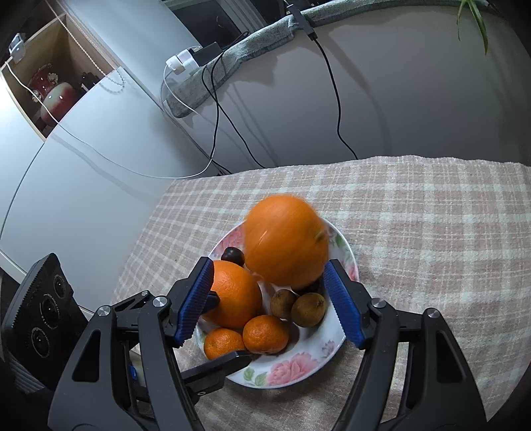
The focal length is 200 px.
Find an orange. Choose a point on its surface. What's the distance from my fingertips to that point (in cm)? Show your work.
Where the fingertips would meet: pixel (269, 265), depth ≈ 12.9 cm
Orange: pixel (286, 237), depth ≈ 12.8 cm
Forward = object depth − fingertip depth = 12.8 − 12.9 = -0.1 cm
Right of the fingertips ≈ 1.1 cm
Down from the fingertips ≈ -1.9 cm
Straight-line distance = √(forward² + right² + down²) = √((-0.1)² + 1.1² + (-1.9)²) = 2.2 cm
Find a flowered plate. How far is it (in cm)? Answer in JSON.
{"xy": [310, 347], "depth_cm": 12.9}
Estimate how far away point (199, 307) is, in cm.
8.5
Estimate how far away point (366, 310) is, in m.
0.067
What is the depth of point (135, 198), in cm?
48.1
